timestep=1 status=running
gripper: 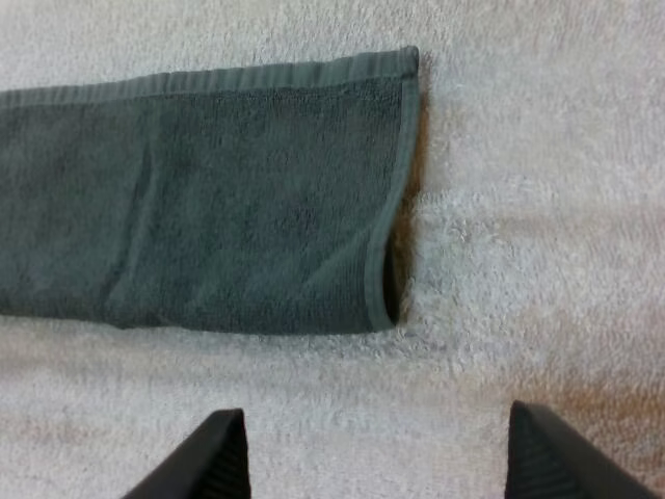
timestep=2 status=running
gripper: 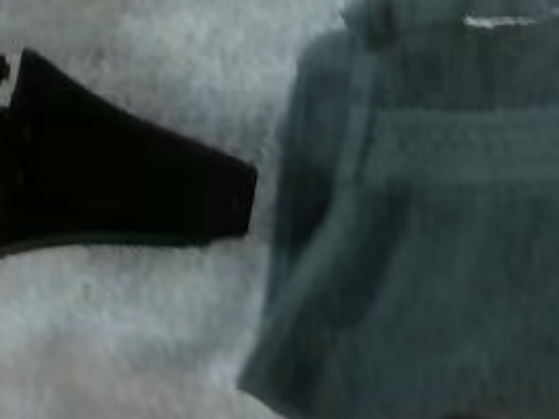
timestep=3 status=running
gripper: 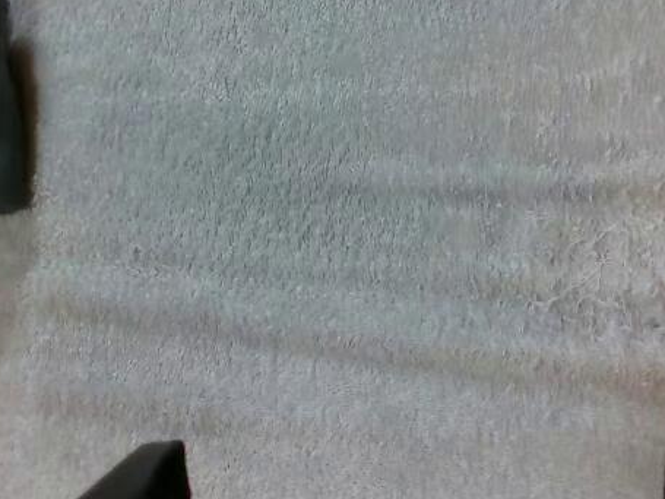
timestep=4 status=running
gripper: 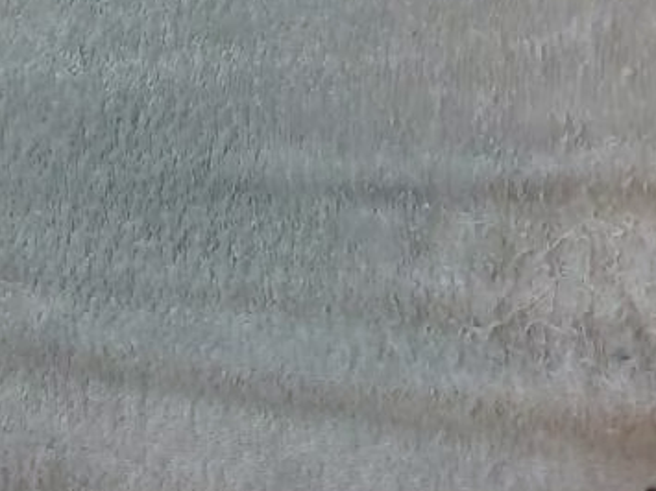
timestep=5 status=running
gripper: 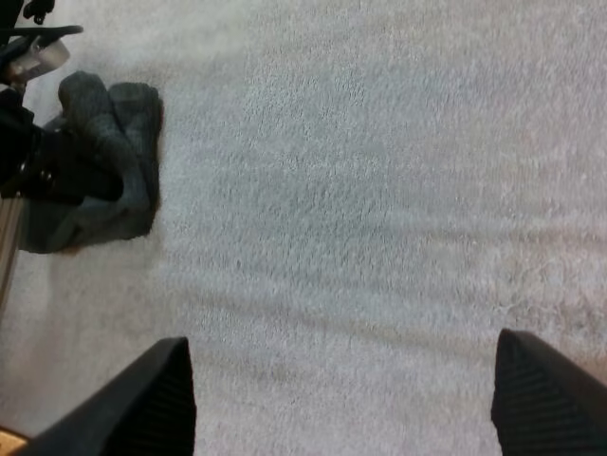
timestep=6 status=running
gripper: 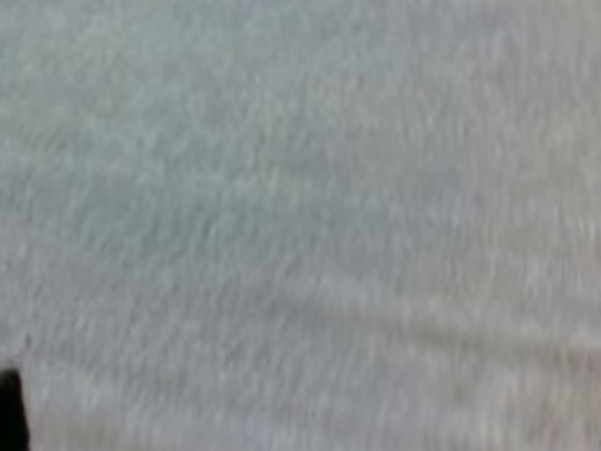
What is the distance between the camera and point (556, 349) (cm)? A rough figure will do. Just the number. 39
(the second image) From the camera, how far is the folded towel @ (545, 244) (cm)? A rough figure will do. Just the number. 36
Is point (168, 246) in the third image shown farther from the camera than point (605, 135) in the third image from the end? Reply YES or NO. YES
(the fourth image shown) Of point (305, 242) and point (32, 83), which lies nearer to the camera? point (305, 242)
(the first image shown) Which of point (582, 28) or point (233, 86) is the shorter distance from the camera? point (582, 28)
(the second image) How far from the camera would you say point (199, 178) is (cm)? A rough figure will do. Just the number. 38
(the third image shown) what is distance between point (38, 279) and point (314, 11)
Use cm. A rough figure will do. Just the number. 20
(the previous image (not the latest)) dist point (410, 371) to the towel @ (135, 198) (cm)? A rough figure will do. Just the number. 30
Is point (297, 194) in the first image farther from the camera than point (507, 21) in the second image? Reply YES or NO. NO
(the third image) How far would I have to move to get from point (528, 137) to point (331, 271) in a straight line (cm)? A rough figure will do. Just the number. 10
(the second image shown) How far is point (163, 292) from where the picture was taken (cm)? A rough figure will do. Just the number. 46
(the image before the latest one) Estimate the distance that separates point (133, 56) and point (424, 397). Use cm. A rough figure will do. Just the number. 48
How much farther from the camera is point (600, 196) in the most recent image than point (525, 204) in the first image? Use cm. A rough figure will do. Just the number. 12
